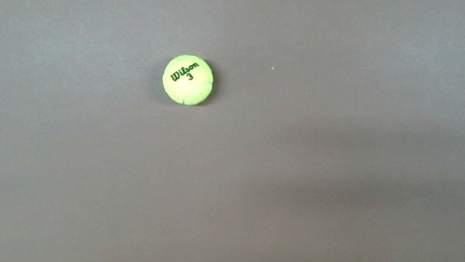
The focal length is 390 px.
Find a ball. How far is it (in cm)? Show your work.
Pixel: (187, 79)
Endpoints: (163, 80), (213, 80)
Size in pixels = 213 - 163 = 50 px
Actual size ≈ 6.7 cm
Distance from the camera = focal length × actual size / size in pixels = 390 × 6.7 / 50 = 52.3 cm
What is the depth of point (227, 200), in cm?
61.2
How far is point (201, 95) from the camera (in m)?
0.546
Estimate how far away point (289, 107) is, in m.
0.593
